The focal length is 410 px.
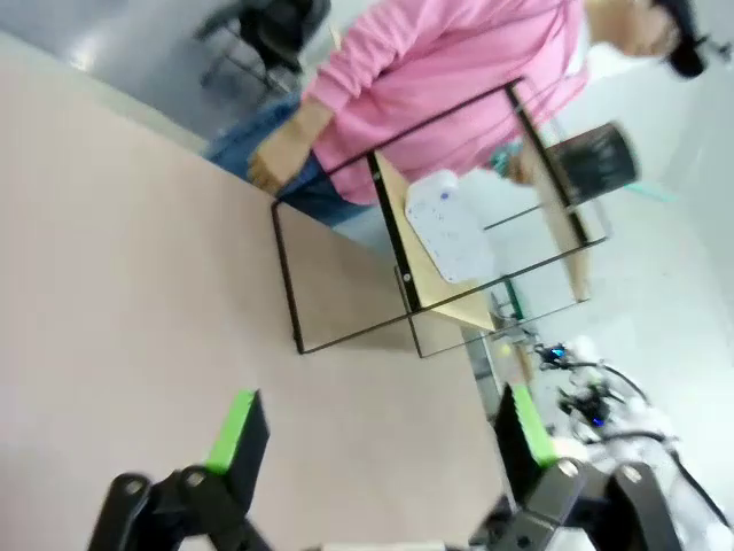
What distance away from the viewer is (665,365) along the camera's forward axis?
10.352ft

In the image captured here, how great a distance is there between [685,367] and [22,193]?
4.28m

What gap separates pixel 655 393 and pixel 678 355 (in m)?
0.41

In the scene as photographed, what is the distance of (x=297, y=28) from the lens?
1.55 metres

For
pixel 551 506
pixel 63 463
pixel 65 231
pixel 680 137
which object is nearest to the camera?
pixel 551 506

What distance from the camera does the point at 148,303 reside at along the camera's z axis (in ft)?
1.00

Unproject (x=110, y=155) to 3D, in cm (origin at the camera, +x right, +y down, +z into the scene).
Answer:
(-24.7, -13.2, 31.7)

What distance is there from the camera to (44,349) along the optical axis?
20.8cm

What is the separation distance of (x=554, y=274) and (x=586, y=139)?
12.061ft

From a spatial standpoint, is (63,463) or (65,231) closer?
(63,463)

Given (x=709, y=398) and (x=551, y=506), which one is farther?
(x=709, y=398)

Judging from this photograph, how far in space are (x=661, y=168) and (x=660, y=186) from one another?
277mm

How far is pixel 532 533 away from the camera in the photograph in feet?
0.22

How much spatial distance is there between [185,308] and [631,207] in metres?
4.31

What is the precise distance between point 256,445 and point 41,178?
0.951ft

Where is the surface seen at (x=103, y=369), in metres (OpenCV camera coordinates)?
(-0.191, 0.051, 0.246)

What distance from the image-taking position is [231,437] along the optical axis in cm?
10.7

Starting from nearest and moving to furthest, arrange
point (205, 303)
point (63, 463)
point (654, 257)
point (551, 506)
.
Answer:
point (551, 506)
point (63, 463)
point (205, 303)
point (654, 257)

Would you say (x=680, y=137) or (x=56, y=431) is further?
(x=680, y=137)

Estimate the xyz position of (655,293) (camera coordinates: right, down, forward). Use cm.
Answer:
(265.5, -3.2, 331.5)

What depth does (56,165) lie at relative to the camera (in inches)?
10.15

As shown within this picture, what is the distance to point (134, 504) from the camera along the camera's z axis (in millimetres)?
75

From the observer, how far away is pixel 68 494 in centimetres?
18.2
